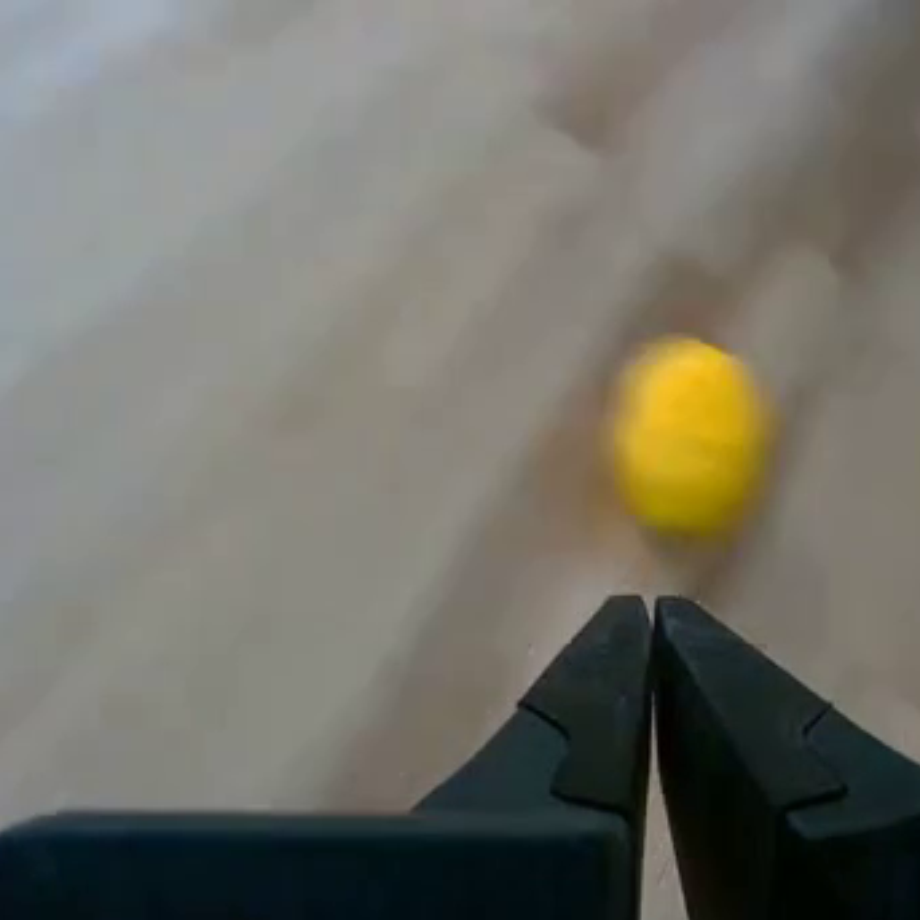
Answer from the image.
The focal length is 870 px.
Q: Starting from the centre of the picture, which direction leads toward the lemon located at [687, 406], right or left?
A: right
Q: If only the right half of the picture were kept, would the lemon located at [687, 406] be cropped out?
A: no
